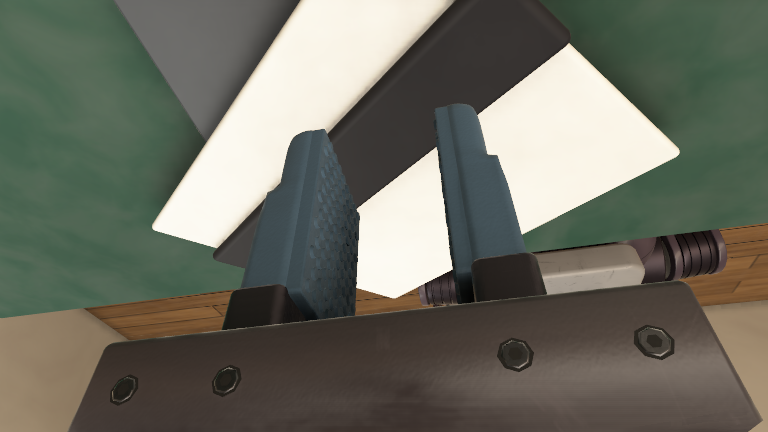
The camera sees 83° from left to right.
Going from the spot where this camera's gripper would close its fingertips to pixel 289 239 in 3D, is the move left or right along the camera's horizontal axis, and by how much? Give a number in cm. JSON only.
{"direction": "left", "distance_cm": 2.3}

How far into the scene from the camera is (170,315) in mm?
1932

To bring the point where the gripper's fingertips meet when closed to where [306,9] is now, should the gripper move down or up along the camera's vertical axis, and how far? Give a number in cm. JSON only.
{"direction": "up", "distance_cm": 6.6}

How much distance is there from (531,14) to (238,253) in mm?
243

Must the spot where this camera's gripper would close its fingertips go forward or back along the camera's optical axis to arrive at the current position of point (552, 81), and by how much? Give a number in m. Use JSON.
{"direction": "forward", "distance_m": 0.074}

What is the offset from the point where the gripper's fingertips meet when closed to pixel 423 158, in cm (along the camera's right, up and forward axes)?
(2.0, 1.8, 11.7)

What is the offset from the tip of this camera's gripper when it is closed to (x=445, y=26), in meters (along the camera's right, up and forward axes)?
(0.021, 0.060, 0.040)

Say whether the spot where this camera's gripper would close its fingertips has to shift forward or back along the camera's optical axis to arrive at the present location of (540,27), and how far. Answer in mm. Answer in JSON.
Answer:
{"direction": "forward", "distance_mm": 41}

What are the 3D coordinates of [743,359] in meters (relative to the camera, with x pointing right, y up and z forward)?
(1.405, -0.561, 1.713)

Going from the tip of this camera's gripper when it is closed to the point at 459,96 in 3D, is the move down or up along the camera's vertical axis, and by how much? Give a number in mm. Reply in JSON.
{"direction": "up", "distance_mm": 40}

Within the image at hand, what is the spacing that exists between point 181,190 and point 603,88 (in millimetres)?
238

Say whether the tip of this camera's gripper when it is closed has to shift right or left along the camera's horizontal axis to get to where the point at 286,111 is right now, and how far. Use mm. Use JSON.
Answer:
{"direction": "left", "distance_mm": 50}

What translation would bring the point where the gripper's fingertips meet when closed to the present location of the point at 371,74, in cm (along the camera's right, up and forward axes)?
(-0.8, 5.0, 6.7)

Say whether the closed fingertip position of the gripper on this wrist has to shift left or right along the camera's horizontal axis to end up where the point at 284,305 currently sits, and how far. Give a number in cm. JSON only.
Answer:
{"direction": "left", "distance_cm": 2.1}

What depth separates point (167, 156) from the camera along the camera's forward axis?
285 mm

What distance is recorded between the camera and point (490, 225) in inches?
3.30

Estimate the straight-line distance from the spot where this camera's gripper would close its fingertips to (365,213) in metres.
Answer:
0.163

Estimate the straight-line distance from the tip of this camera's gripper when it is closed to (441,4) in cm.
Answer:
8.2

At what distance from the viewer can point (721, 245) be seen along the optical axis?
0.705 meters

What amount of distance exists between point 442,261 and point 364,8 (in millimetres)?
225
